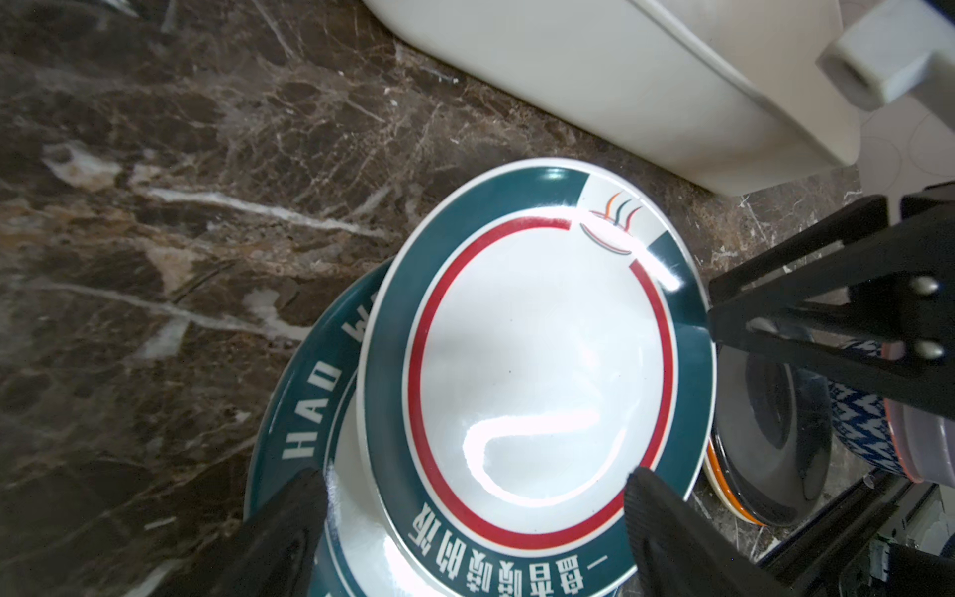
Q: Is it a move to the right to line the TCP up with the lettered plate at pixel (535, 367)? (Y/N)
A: Y
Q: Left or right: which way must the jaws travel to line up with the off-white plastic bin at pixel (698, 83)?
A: right
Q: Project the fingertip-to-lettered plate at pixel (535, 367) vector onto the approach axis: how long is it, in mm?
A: 65mm
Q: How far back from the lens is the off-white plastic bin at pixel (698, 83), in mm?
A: 161mm
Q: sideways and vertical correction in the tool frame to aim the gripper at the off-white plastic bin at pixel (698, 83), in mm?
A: right by 111mm; up by 102mm
